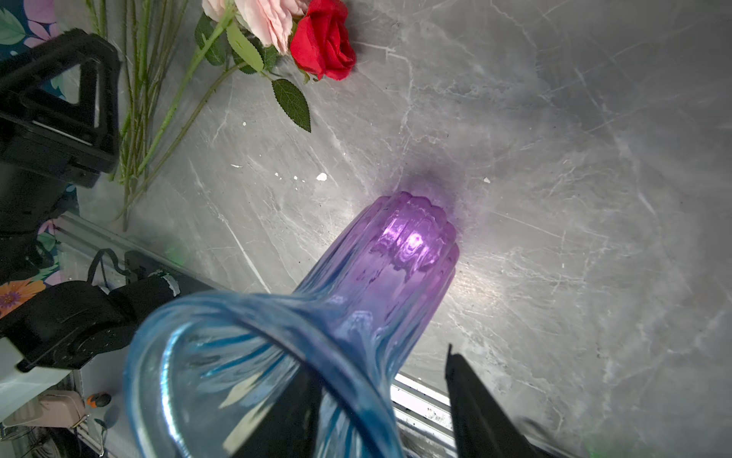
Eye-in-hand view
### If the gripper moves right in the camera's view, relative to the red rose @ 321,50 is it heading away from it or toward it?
away from it

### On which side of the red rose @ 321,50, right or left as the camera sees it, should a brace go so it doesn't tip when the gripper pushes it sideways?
left

